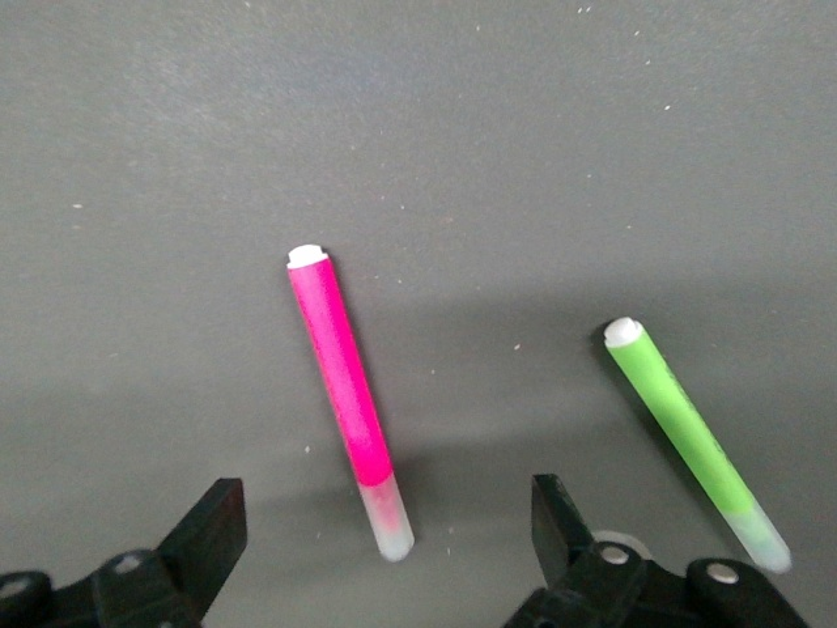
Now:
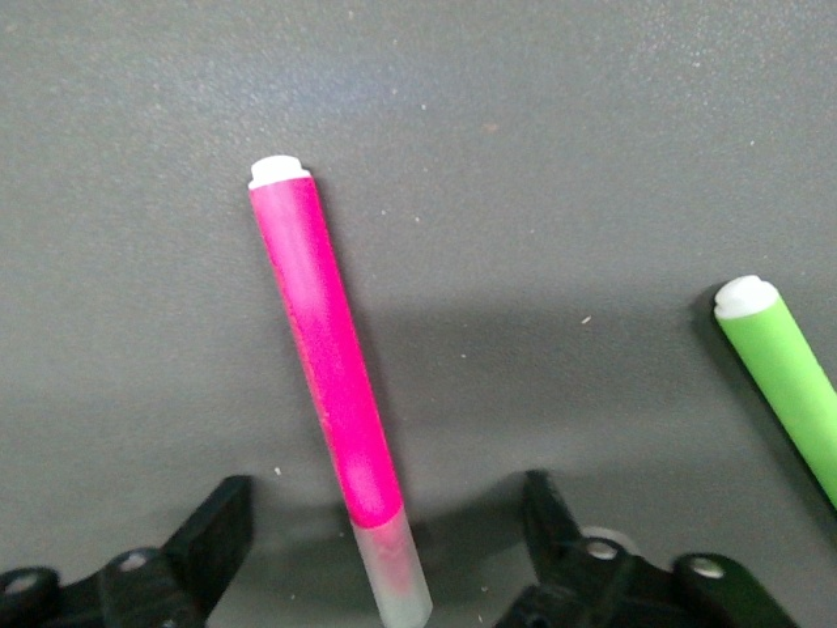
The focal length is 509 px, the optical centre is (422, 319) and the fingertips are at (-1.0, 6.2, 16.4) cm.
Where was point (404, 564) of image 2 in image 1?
[394, 510]
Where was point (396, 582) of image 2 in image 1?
[389, 523]
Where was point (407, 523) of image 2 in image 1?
[395, 483]
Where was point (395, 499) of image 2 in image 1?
[387, 468]
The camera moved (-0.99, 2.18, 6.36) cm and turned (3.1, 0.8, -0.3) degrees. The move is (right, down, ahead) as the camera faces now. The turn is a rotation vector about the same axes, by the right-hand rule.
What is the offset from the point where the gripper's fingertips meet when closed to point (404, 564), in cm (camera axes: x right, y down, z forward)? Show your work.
In image 1: (394, 510)
Lens distortion: small
Corrected for the turn = (394, 510) rotated by (-3.1, -0.8, 0.3) degrees = (385, 542)
Shift in y = 542 - 564 = -22 px
Pixels from centre = 542 - 319 = 223 px
Depth = (focal length * move down - pixels from centre * move ahead) / shift = (509 * 2.18 - 223 * 6.36) / (-22) = (1109.62 - 1418.28) / (-22) = -308.66 / (-22) = 14.0 cm
Right of the camera = (x - centre x) * depth / focal length = (404 - 422) * 14.0 / 509 = -0.5 cm
Down from the camera = (y - centre y) * depth / focal length = (564 - 319) * 14.0 / 509 = 6.7 cm
From the fingertips = (right, down, depth) - fingertips = (-0.5, 6.7, 14.0) - (-1.0, 6.2, 16.4) = (0.5, 0.5, -2.4) cm
Between the fingers? yes
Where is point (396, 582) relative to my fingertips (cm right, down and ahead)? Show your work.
In image 1: (389, 523)
Lens distortion: small
Corrected for the turn = (389, 523) rotated by (-3.1, -0.8, 0.3) degrees = (380, 556)
Shift in y = 556 - 582 = -26 px
Pixels from centre = 556 - 319 = 237 px
Depth = (focal length * move down - pixels from centre * move ahead) / shift = (509 * 2.18 - 237 * 6.36) / (-26) = (1109.62 - 1507.32) / (-26) = -397.7 / (-26) = 15.3 cm
Right of the camera = (x - centre x) * depth / focal length = (396 - 422) * 15.3 / 509 = -0.8 cm
Down from the camera = (y - centre y) * depth / focal length = (582 - 319) * 15.3 / 509 = 7.9 cm
From the fingertips = (right, down, depth) - fingertips = (-0.8, 7.9, 15.3) - (-1.0, 6.2, 16.4) = (0.2, 1.7, -1.1) cm
Between the fingers? maybe
